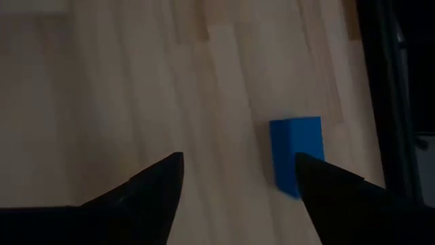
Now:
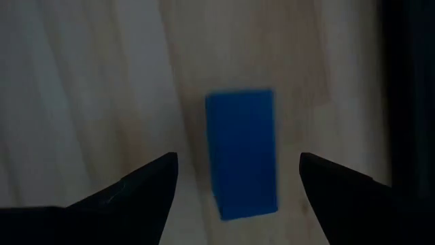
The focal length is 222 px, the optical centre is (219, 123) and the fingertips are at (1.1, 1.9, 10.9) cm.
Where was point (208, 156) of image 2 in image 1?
[271, 161]
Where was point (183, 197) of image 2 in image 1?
[253, 189]
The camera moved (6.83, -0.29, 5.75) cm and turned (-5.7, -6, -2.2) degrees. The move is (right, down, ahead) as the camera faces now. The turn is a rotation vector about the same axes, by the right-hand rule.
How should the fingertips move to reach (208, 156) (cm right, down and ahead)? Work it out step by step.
Match in image 1: (271, 161)
Lens distortion: small
Corrected for the turn = (271, 161) rotated by (5.7, 6, 2.2) degrees = (294, 142)
Disparity in x = 294 - 208 = 86 px
Pixels from centre = 294 - 219 = 75 px
Depth = (focal length × move right - pixels from centre × move ahead) / disparity = (222 × 6.83 - 75 × 5.75) / 86 = (1516.26 - 431.25) / 86 = 1085.01 / 86 = 12.6 cm
Right of the camera = (x - centre x) × depth / focal length = (208 - 219) × 12.6 / 222 = -0.6 cm
Down from the camera = (y - centre y) × depth / focal length = (156 - 123) × 12.6 / 222 = 1.9 cm
Offset = (right, down, depth) - fingertips = (-0.6, 1.9, 12.6) - (1.1, 1.9, 10.9) = (-1.7, 0.0, 1.7) cm
Between the fingers? no
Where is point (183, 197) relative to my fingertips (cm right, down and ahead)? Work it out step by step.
Match in image 1: (253, 189)
Lens distortion: small
Corrected for the turn = (253, 189) rotated by (5.7, 6, 2.2) degrees = (274, 168)
Disparity in x = 274 - 183 = 91 px
Pixels from centre = 274 - 219 = 55 px
Depth = (focal length × move right - pixels from centre × move ahead) / disparity = (222 × 6.83 - 55 × 5.75) / 91 = (1516.26 - 316.25) / 91 = 1200.01 / 91 = 13.2 cm
Right of the camera = (x - centre x) × depth / focal length = (183 - 219) × 13.2 / 222 = -2.1 cm
Down from the camera = (y - centre y) × depth / focal length = (197 - 123) × 13.2 / 222 = 4.4 cm
Offset = (right, down, depth) - fingertips = (-2.1, 4.4, 13.2) - (1.1, 1.9, 10.9) = (-3.2, 2.5, 2.3) cm
Between the fingers? no
